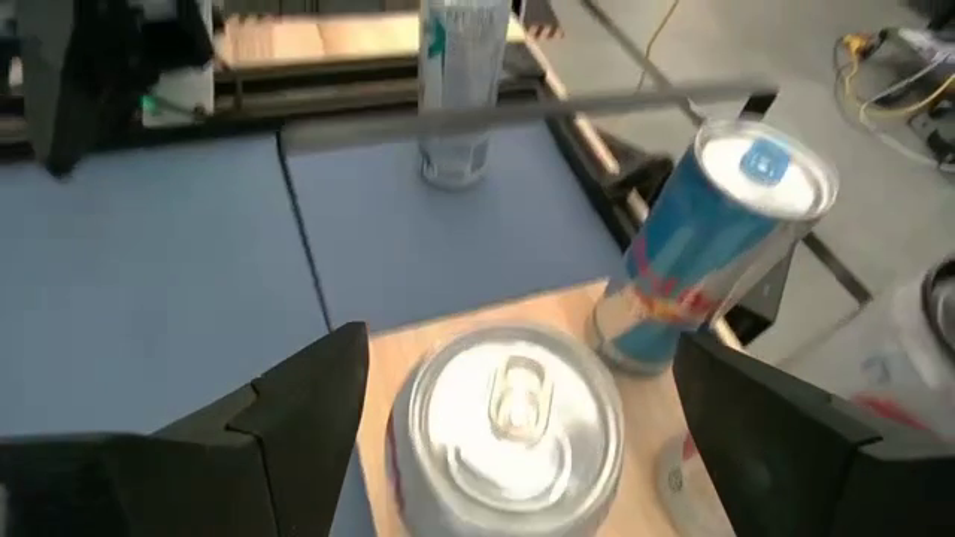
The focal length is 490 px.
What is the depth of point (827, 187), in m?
0.167
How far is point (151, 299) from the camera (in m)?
0.307
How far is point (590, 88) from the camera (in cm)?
197.1
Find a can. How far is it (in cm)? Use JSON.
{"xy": [505, 433], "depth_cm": 11.8}
